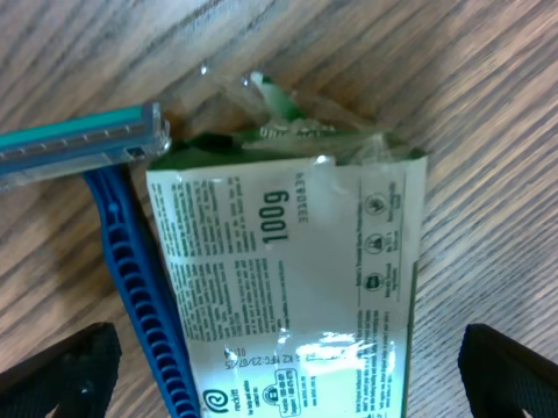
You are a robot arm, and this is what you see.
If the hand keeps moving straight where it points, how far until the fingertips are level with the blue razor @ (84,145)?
Approximately 0.5cm.
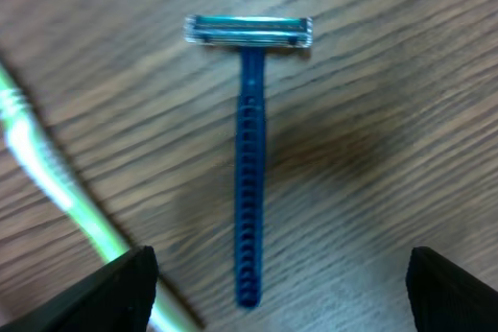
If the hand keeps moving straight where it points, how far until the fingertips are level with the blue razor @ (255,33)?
Approximately 5.2cm.
